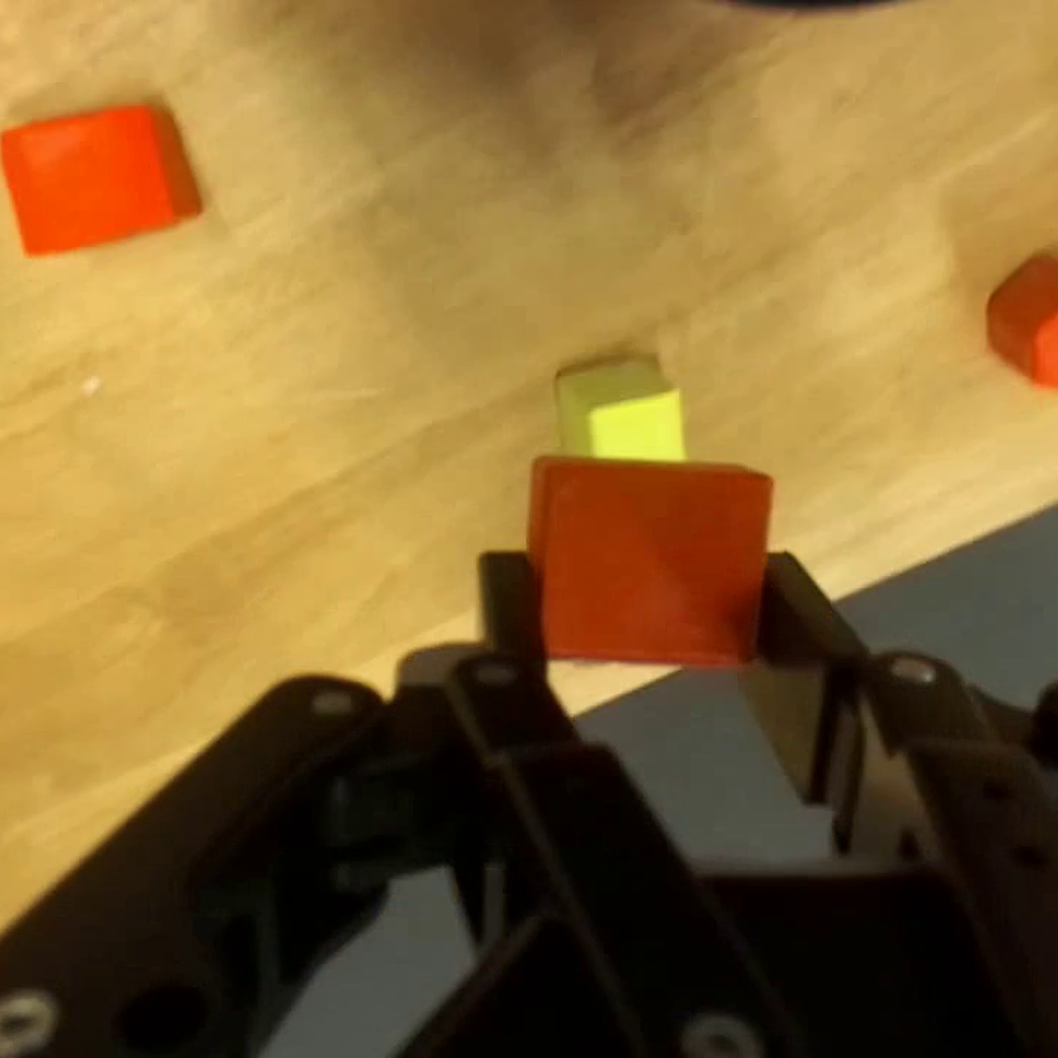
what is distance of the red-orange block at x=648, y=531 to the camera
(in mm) It's 153mm away.
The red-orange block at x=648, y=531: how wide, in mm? Maybe 34mm.
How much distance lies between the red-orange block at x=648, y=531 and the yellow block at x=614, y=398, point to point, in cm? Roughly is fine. Roughly 18cm.
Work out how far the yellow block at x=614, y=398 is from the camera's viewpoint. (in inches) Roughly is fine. Its depth is about 13in.
